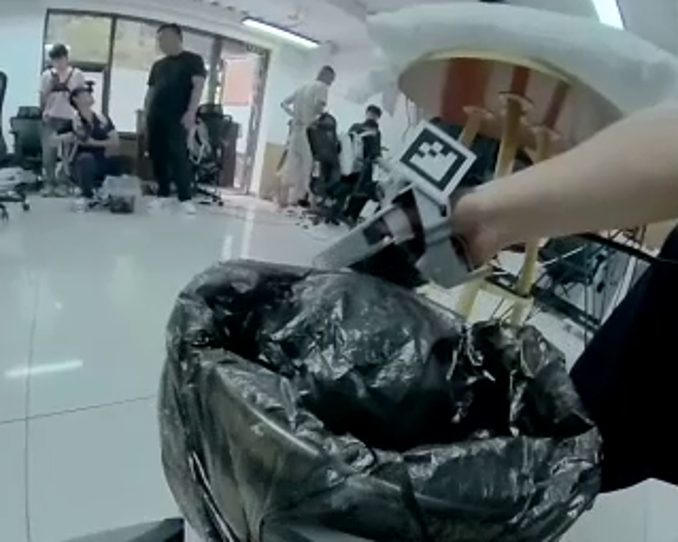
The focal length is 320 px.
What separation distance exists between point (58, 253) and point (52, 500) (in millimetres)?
1216

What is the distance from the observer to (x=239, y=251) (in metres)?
1.640

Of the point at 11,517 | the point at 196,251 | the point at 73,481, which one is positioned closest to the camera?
the point at 11,517

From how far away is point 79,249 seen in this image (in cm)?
112.8

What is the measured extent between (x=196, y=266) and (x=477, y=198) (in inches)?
44.50

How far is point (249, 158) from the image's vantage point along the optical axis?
5362 millimetres

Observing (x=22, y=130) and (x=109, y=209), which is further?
(x=22, y=130)

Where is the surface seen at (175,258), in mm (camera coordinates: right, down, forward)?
(-680, -84, 1280)

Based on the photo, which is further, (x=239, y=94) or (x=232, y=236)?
(x=239, y=94)

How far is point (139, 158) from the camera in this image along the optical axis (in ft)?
10.926

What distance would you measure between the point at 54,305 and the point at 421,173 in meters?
0.888

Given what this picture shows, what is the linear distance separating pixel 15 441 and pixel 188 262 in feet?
3.506

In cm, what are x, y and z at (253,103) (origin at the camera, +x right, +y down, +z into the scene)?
(-120.3, -281.4, 522.6)

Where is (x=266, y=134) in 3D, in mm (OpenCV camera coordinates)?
(-1072, -2302, 5414)

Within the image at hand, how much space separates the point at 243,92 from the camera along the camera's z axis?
5.082 m

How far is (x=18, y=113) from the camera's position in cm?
273.1

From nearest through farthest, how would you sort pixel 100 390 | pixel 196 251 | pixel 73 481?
pixel 73 481
pixel 100 390
pixel 196 251

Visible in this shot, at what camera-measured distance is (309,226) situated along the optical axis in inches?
125.34

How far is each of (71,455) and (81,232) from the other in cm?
158.0

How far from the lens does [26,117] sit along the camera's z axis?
2749 millimetres

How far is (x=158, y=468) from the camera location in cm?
32.2

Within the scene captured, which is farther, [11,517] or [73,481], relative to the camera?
[73,481]

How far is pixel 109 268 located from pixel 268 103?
5157mm
